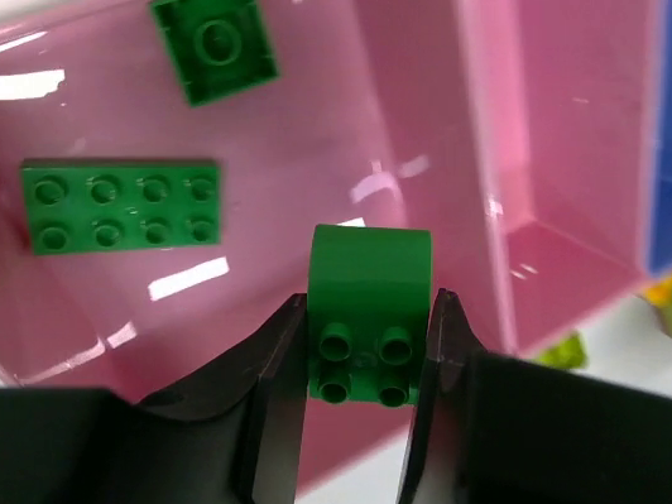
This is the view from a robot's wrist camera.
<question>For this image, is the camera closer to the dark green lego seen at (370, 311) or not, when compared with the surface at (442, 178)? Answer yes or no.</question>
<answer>Yes.</answer>
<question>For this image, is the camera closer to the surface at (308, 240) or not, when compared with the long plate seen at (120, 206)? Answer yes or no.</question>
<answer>No.</answer>
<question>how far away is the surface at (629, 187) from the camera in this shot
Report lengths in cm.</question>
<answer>19.9 centimetres.</answer>
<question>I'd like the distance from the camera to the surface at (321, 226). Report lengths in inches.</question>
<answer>5.5 inches.</answer>
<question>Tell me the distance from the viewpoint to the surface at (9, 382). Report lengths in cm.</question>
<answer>12.8 centimetres.</answer>
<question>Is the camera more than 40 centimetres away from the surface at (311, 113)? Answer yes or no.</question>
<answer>No.</answer>
